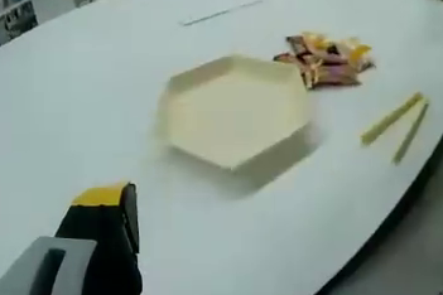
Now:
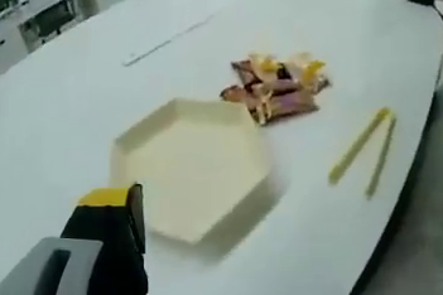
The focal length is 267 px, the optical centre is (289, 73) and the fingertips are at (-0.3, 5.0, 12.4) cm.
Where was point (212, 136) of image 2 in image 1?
[261, 90]
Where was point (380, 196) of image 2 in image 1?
[406, 163]
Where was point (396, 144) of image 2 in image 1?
[426, 124]
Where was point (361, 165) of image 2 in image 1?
[392, 135]
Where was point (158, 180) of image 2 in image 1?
[204, 119]
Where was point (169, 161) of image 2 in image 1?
[217, 105]
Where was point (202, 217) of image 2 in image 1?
[242, 149]
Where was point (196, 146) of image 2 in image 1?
[245, 96]
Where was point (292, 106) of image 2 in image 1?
[337, 77]
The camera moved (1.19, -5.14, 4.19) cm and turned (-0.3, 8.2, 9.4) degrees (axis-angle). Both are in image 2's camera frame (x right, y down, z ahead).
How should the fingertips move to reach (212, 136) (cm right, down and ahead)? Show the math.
Same point in image 1: (261, 90)
Lens distortion: too large to triangulate
Estimated depth ~ 34.7 cm
Right of the camera ~ -10.5 cm
Down from the camera ~ 8.6 cm
From the fingertips = (right, down, depth) - fingertips = (-10.5, 8.6, 34.7) - (-0.3, 5.0, 12.4) = (-10.2, 3.6, 22.3) cm
Between the fingers? no
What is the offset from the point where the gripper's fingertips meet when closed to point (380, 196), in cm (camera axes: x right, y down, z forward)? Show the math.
Same point in image 1: (406, 163)
Lens distortion: too large to triangulate
Estimated depth ~ 26.6 cm
Right of the camera ~ 10.2 cm
Down from the camera ~ 13.8 cm
From the fingertips = (right, down, depth) - fingertips = (10.2, 13.8, 26.6) - (-0.3, 5.0, 12.4) = (10.5, 8.8, 14.2) cm
Between the fingers? no
